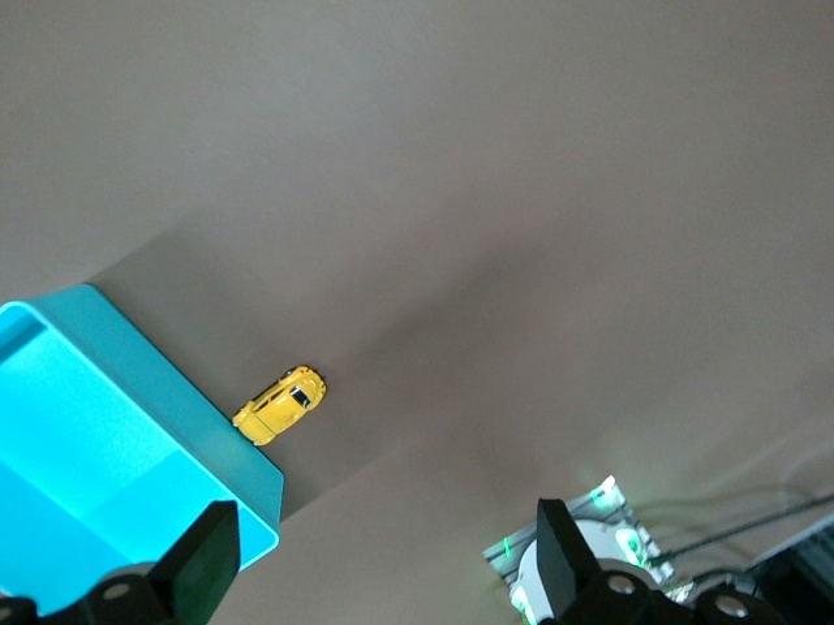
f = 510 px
Tell me if the yellow beetle car at 300,391 would slide into a 3.4 centimetres opening without touching the sides.
=> No
For this image, determine the depth of the turquoise bin at 117,452.
=> 56.2 centimetres
Figure out the length of the yellow beetle car at 300,391.
=> 10.8 centimetres
